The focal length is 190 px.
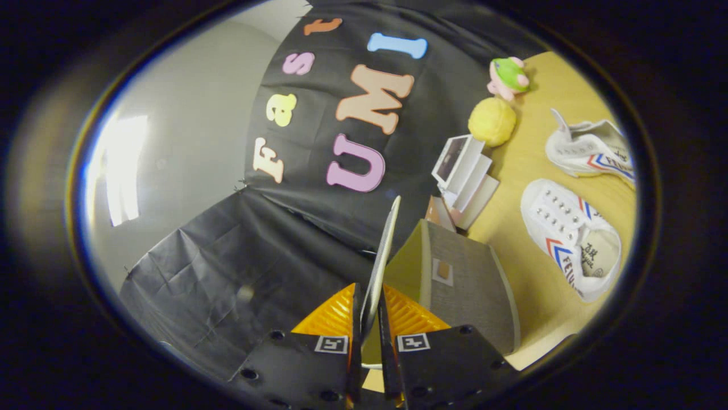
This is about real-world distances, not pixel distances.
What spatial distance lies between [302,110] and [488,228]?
1082 mm

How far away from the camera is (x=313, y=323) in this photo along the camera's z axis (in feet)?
0.27

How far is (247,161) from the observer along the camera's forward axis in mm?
1189

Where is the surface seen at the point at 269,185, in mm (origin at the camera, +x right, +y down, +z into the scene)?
(-729, -225, 1238)

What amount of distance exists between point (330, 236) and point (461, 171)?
909 millimetres

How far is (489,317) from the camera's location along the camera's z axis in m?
0.14

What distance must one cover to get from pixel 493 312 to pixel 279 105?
1.34 meters

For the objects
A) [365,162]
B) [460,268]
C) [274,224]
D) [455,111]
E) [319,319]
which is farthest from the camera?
[274,224]

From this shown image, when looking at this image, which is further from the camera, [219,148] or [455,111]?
[219,148]

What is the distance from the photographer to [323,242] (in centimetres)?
108.0

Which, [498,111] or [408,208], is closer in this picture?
[498,111]

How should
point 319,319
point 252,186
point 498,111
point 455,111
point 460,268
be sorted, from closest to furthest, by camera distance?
point 319,319 → point 460,268 → point 498,111 → point 455,111 → point 252,186

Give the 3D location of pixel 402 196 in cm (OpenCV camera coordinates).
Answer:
(18.8, -9.9, 101.3)

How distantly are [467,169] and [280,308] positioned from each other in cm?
89.7

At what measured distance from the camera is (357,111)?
807 millimetres

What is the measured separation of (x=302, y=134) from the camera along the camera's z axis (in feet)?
3.14

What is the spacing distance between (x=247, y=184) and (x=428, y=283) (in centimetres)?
159.6

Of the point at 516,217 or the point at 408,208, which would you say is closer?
the point at 516,217

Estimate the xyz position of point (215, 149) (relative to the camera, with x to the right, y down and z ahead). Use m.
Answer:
(-1.257, -0.595, 1.065)

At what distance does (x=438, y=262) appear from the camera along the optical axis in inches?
8.05

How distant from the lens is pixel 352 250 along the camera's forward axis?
1.09 meters

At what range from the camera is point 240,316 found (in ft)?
1.73

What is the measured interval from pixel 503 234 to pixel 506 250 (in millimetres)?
44
